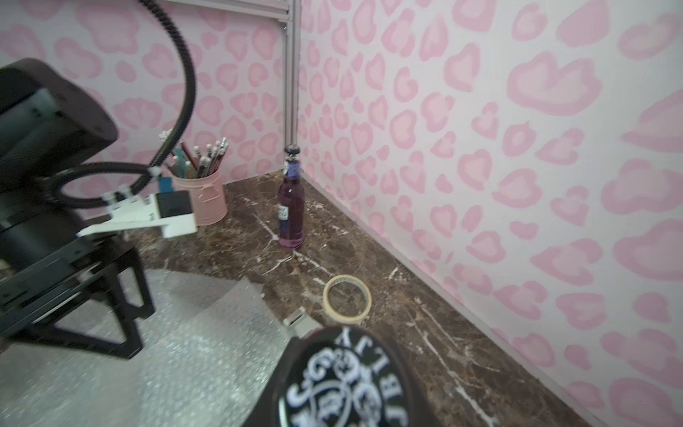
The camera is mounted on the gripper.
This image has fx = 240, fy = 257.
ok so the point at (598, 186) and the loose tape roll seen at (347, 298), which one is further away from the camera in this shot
loose tape roll seen at (347, 298)
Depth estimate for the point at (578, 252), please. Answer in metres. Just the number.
0.341
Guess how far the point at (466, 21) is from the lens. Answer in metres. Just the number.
0.366
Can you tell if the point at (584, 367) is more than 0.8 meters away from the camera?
Nope.
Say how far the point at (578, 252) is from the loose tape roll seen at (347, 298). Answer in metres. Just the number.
0.360
